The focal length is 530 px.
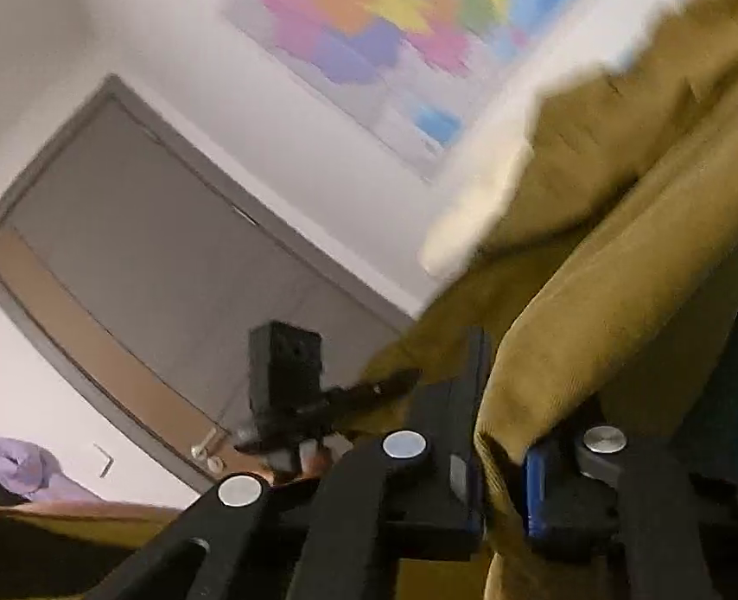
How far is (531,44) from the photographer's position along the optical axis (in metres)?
0.676

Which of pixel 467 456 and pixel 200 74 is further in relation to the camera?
pixel 200 74

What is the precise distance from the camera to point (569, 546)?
7.0 cm

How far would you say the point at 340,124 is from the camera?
3.896ft

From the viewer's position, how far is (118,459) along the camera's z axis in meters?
1.755

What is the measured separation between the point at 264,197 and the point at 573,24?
1.381 m

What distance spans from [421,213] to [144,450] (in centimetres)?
127.7

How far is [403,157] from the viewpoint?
1156 mm

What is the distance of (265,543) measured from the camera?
7.2 centimetres

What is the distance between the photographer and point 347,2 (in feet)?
2.683

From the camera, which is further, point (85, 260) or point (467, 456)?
point (85, 260)

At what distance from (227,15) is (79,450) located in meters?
1.566

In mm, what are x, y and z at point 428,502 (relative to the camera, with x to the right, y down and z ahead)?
(8, 31, 78)

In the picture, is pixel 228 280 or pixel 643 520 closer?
pixel 643 520

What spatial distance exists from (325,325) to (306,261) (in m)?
0.227

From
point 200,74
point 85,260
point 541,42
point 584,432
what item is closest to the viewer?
point 584,432

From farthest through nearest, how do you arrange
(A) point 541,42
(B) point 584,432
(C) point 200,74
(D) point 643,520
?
1. (C) point 200,74
2. (A) point 541,42
3. (B) point 584,432
4. (D) point 643,520

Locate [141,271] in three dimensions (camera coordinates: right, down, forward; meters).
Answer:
(-0.797, -0.070, 1.747)

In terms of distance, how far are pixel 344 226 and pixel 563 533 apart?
5.527ft

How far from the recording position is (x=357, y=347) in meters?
1.866

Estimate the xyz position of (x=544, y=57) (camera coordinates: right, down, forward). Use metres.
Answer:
(0.245, -0.347, 0.682)

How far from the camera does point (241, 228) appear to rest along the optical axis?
182.1 centimetres

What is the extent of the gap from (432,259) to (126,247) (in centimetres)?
131.8
